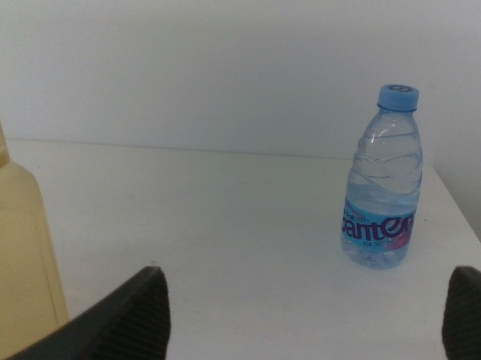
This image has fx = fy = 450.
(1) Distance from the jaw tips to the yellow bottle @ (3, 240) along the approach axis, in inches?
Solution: 4.2
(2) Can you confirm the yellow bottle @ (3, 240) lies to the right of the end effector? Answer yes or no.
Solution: No
